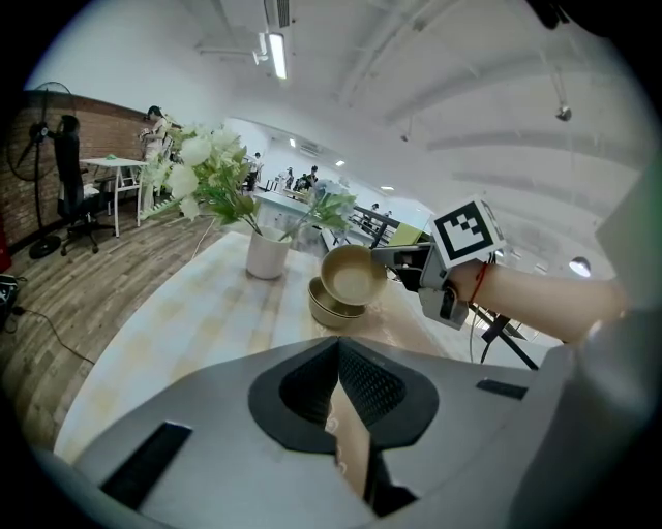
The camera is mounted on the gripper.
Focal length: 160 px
Input: Distance to pixel x=389, y=125 exceeds distance to pixel x=284, y=245 by how much, in feet?
Output: About 8.6 ft.
Input: Please tell me the depth of pixel x=371, y=148 as seen from the camera. In feet, please.
Output: About 10.8 ft.
Input: As seen in the photo, which lies farther from the camera: pixel x=330, y=185 or pixel x=325, y=242?
Output: Pixel x=325, y=242.
